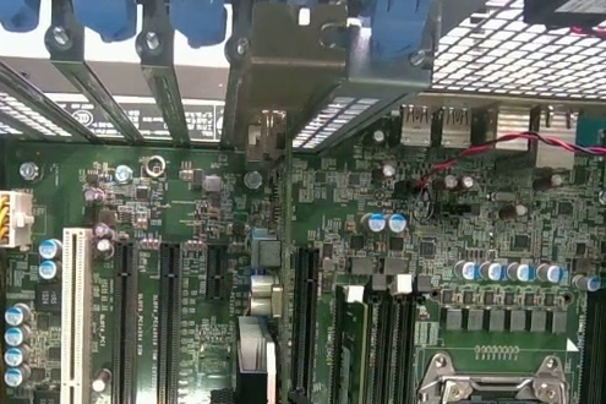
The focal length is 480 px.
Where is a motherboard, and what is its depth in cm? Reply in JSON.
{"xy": [426, 293], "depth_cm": 21.4}
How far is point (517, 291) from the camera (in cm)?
22.8
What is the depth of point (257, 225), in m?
0.221
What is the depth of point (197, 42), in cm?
10.4
